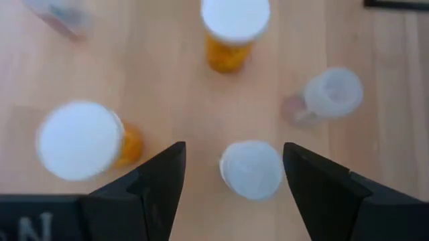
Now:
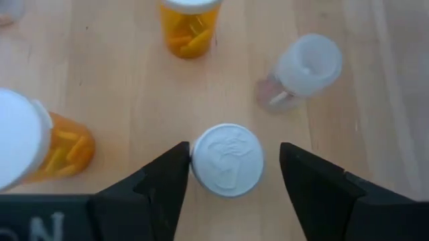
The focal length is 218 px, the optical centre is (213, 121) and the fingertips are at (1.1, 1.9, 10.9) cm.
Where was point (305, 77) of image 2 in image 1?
[328, 105]
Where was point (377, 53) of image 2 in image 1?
[404, 76]
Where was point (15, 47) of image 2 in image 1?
[84, 60]
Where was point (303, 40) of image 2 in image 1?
[328, 73]
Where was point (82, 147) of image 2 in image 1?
[134, 145]
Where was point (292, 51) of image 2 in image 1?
[318, 82]
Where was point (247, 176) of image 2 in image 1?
[268, 183]
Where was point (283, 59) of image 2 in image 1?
[310, 87]
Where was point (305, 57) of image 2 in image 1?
[329, 89]
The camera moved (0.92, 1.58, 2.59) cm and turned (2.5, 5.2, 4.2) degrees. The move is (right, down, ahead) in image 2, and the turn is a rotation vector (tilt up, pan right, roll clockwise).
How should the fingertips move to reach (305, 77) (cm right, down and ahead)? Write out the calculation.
Match in image 1: (328, 105)
Lens distortion: small
Corrected for the turn = (328, 105) rotated by (-2.5, -5.2, -4.2) degrees = (302, 108)
Disparity in y = 108 − 77 = 31 px
Pixels from centre = 108 − 121 = -13 px
Depth = (focal length × move down − pixels from centre × move ahead) ÷ disparity = (218 × 1.58 − (-13) × 2.59) ÷ 31 = (344.44 − (-33.67)) ÷ 31 = 378.11 ÷ 31 = 12.2 cm
Right of the camera = (x − centre x) × depth ÷ focal length = (305 − 213) × 12.2 ÷ 218 = 5.1 cm
Down from the camera = (y − centre y) × depth ÷ focal length = (77 − 121) × 12.2 ÷ 218 = -2.5 cm
Offset = (right, down, depth) − fingertips = (5.1, -2.5, 12.2) − (1.1, 1.9, 10.9) = (4.0, -4.4, 1.3) cm
If I closed now, would that point be between the fingertips? no
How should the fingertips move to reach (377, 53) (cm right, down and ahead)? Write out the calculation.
Match in image 1: (404, 76)
Lens distortion: small
Corrected for the turn = (404, 76) rotated by (-2.5, -5.2, -4.2) degrees = (367, 77)
Disparity in y = 77 − 53 = 24 px
Pixels from centre = 77 − 121 = -44 px
Depth = (focal length × move down − pixels from centre × move ahead) ÷ disparity = (218 × 1.58 − (-44) × 2.59) ÷ 24 = (344.44 − (-113.96)) ÷ 24 = 458.4 ÷ 24 = 19.1 cm
Right of the camera = (x − centre x) × depth ÷ focal length = (377 − 213) × 19.1 ÷ 218 = 14.4 cm
Down from the camera = (y − centre y) × depth ÷ focal length = (53 − 121) × 19.1 ÷ 218 = -6.0 cm
Offset = (right, down, depth) − fingertips = (14.4, -6.0, 19.1) − (1.1, 1.9, 10.9) = (13.3, -7.9, 8.2) cm
If I closed now, would that point be between the fingertips? no
